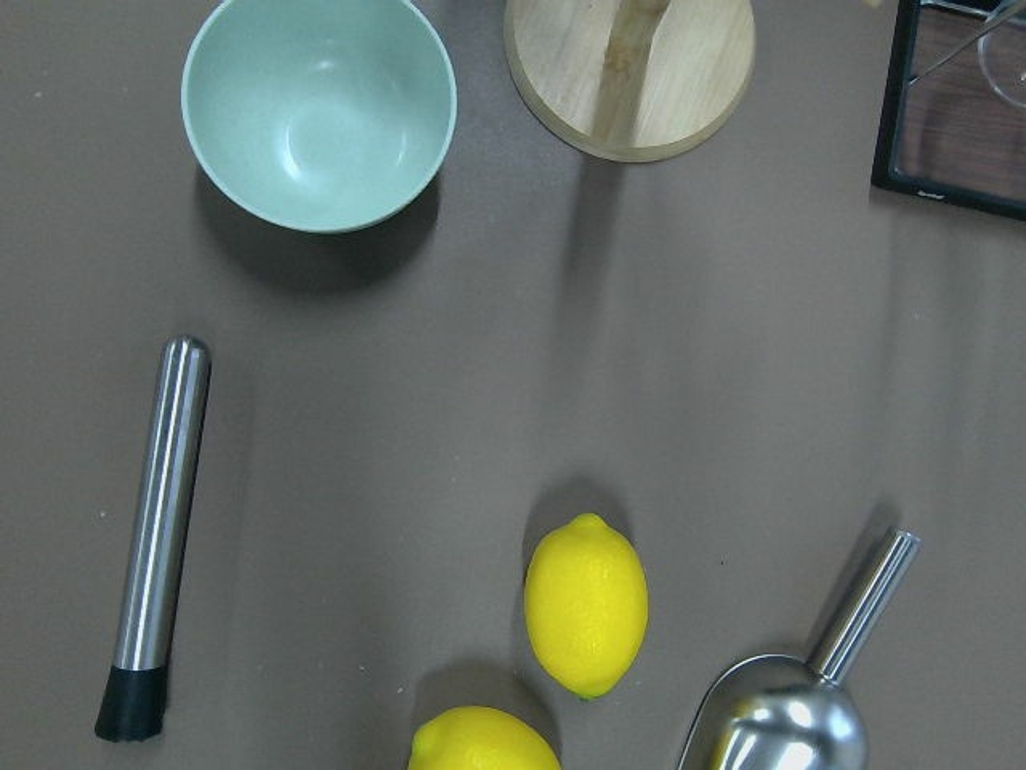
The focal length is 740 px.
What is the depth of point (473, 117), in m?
0.43
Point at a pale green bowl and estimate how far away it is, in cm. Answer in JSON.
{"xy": [318, 103], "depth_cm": 41.6}
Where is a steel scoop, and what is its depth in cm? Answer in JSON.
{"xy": [778, 713], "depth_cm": 40.7}
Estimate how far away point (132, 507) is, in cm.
40.1
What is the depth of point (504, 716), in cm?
38.4
